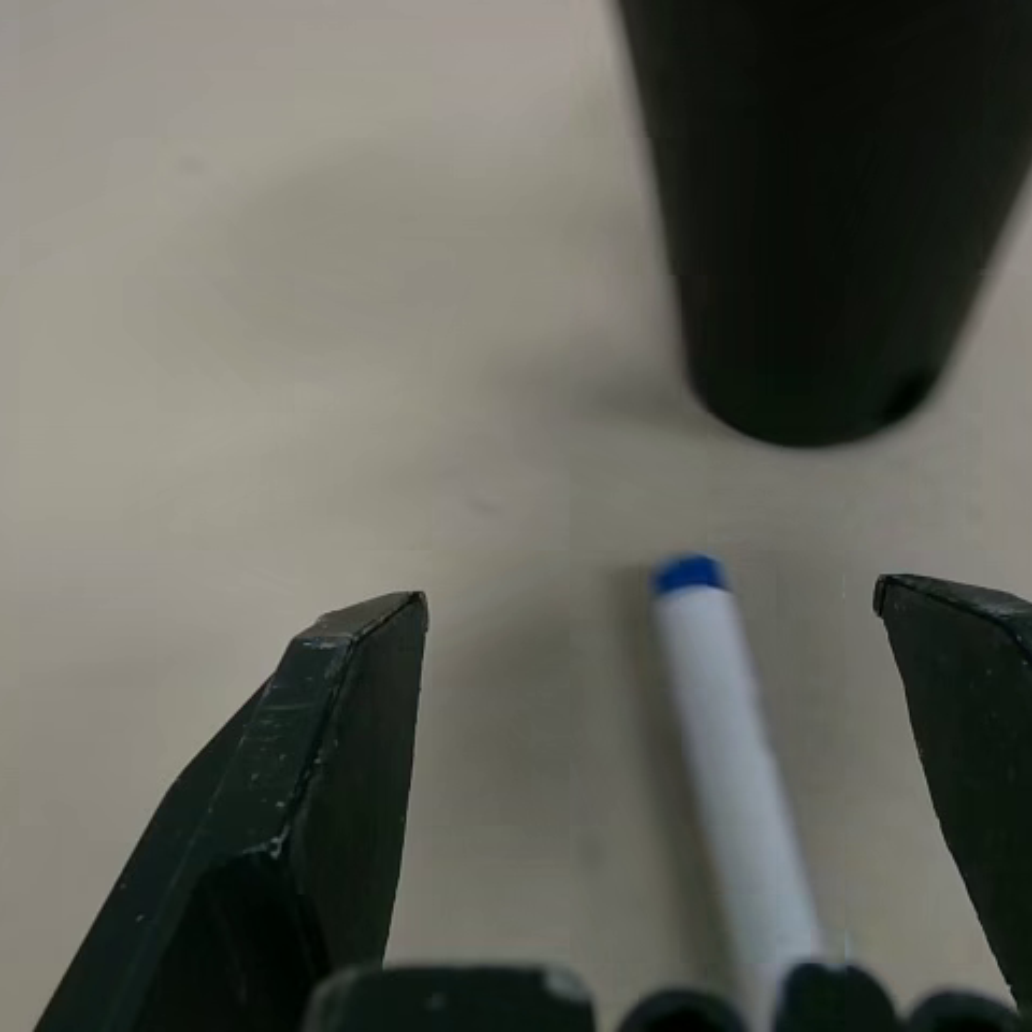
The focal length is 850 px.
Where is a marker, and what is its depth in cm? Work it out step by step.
Pixel: (736, 757)
Opposite edges: (694, 800), (780, 782)
Apparent size = √((780 − 694)² + (800 − 782)²) = 88 px
Physical size ≈ 1.4 cm
Depth = focal length × physical size / apparent size = 850 × 1.4 / 88 = 13.5 cm
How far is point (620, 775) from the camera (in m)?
0.15
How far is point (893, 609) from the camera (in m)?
0.10
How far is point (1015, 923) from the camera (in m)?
0.07
